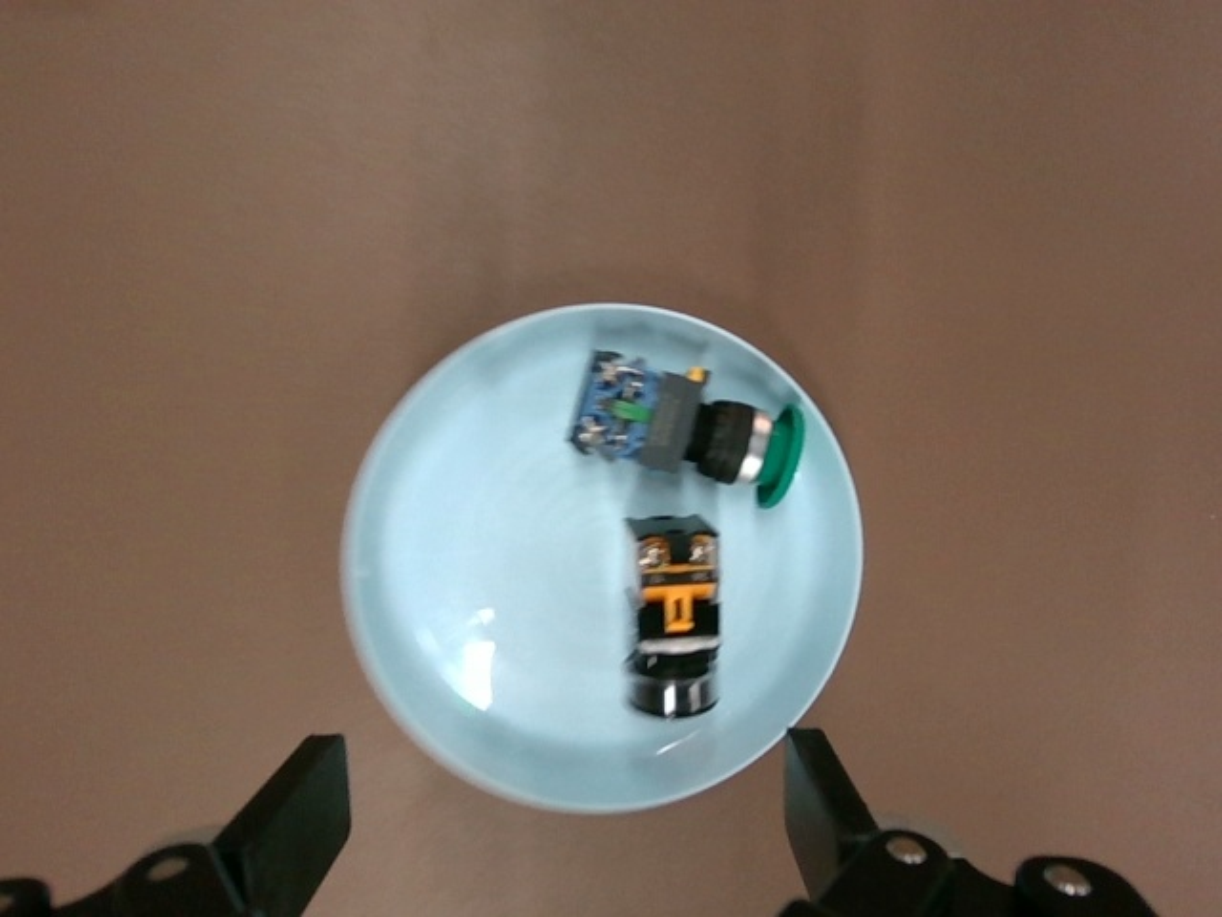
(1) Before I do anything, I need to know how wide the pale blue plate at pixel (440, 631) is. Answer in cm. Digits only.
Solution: 18.5
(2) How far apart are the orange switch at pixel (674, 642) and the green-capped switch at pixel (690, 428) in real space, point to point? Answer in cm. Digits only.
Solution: 7.3
